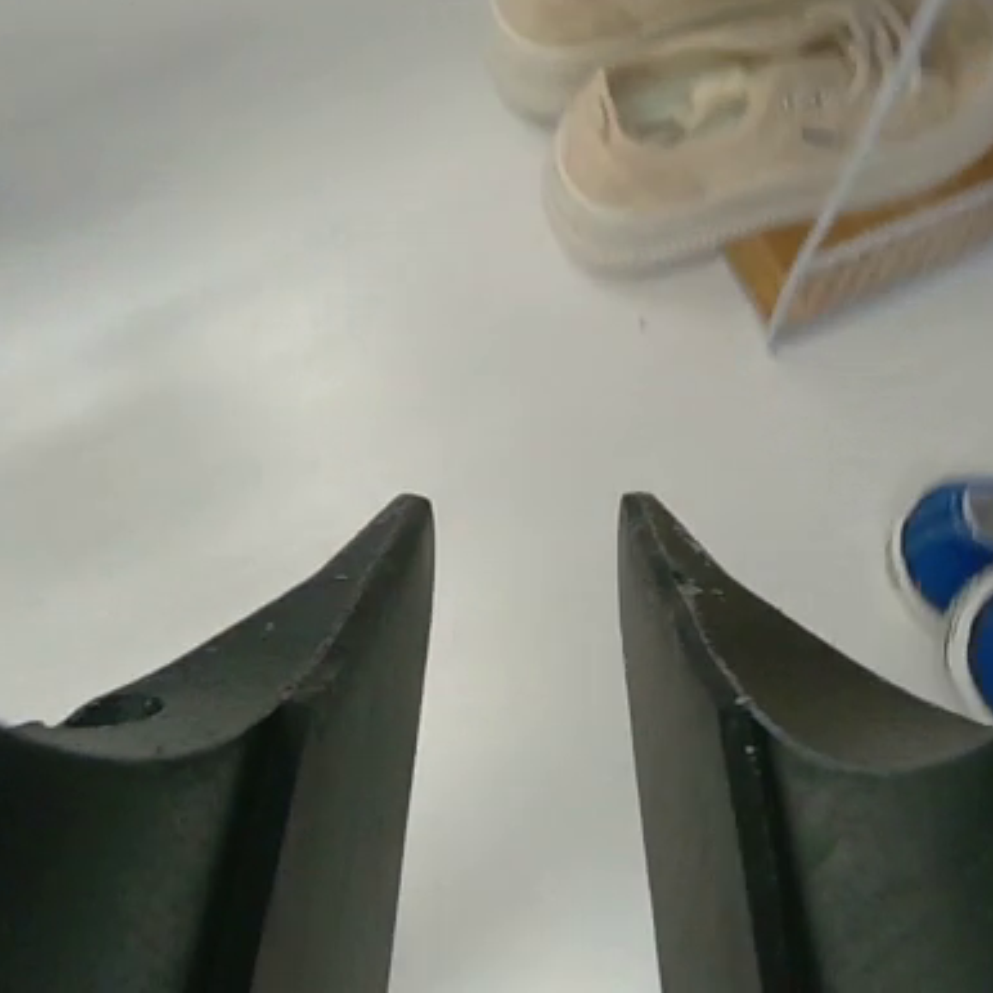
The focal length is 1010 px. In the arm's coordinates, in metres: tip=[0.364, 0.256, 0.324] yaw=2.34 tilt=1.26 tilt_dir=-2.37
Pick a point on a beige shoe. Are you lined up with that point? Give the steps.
Beige shoe: at (708, 142)
Where the gripper would land, going straight down: (527, 702)
Error right in the image ≈ 0.076 m
Error up in the image ≈ 0.226 m
Image right, in the arm's axes = (cos(yaw), sin(yaw)) = (cos(2.34), sin(2.34)) = (-0.696, 0.718)
Image up, in the arm's axes = (-sin(yaw), cos(yaw)) = (-0.718, -0.696)
Move = error right × image right + error up × image up = 0.076 × (-0.696, 0.718) + 0.226 × (-0.718, -0.696) = (-0.215, -0.103) m
Target = tip + move = (0.364, 0.256) + (-0.215, -0.103) = (0.149, 0.153) m
Distance to move = √((-0.215)² + (-0.103)²) = 0.238 m
Lined up (within 0.02 m)? 0.238 ≥ 0.02, so no
